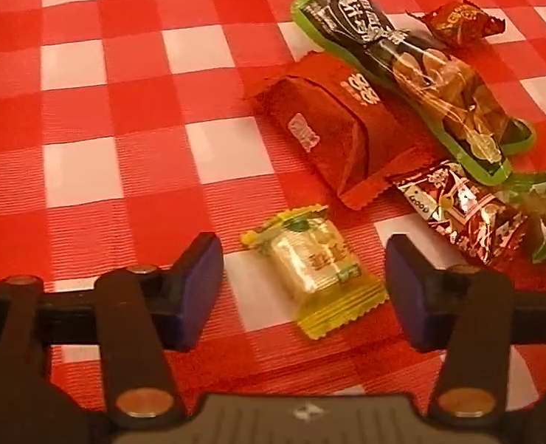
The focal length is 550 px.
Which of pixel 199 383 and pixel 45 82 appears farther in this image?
pixel 45 82

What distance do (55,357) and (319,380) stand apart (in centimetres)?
7.7

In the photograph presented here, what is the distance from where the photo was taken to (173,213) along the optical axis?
18.4 centimetres

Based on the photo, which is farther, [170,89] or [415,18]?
[415,18]

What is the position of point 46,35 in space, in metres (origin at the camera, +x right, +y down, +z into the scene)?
(-0.102, -0.079, 0.220)

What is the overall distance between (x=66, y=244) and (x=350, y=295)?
92 millimetres

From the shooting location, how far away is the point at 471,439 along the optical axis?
58 millimetres

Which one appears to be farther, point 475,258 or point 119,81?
point 119,81

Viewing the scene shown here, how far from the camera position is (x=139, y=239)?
0.579 ft

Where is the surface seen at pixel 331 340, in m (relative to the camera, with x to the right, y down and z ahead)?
(0.017, 0.037, 0.166)

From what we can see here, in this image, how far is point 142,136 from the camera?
0.199m

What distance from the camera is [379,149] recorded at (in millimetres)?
193

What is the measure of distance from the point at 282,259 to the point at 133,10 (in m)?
0.143

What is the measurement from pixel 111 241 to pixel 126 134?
4.5 centimetres

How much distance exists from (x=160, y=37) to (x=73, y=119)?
0.058 m

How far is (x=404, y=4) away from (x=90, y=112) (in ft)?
0.564

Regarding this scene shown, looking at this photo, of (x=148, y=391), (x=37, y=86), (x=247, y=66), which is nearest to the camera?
(x=148, y=391)

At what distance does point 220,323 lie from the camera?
0.165 m

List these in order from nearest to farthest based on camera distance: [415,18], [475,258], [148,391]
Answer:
[148,391] → [475,258] → [415,18]

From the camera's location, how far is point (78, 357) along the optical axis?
152 mm

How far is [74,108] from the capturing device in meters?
0.201

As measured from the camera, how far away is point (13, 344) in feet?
0.253

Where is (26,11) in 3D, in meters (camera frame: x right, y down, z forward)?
(-0.118, -0.093, 0.226)
